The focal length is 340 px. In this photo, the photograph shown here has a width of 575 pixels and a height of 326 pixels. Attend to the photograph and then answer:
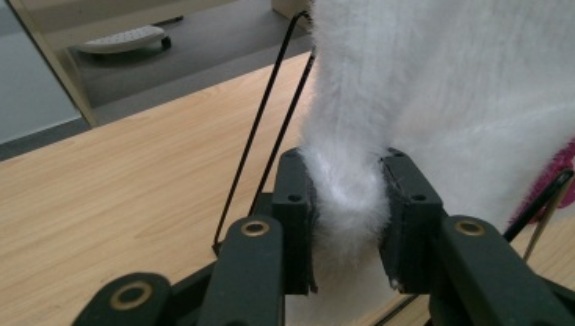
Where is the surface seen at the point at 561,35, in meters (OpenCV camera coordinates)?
(0.083, -0.039, 0.097)

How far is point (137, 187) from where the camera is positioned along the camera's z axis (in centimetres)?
35.0

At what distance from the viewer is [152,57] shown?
5.706 feet

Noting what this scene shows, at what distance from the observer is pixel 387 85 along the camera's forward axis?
0.083 meters

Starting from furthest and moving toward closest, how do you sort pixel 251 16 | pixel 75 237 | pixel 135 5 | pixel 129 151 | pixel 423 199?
pixel 251 16 → pixel 135 5 → pixel 129 151 → pixel 75 237 → pixel 423 199

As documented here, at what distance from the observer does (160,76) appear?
5.286ft

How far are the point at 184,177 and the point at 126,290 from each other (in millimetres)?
306

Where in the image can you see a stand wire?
[256, 126]

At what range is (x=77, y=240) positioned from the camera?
0.310 meters

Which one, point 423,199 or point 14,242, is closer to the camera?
point 423,199

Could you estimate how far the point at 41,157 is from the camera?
0.391m

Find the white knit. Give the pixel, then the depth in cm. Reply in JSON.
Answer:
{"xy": [459, 69], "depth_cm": 9.2}

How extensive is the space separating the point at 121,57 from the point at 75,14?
0.636m

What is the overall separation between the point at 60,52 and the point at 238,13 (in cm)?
103.9

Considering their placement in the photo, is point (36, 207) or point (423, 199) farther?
point (36, 207)

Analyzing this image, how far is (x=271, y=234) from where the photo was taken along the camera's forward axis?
6.7 cm

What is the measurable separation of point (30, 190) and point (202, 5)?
1.182m

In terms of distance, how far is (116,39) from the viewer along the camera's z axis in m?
1.635

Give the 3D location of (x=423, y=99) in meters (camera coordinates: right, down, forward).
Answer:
(0.038, -0.018, 0.093)
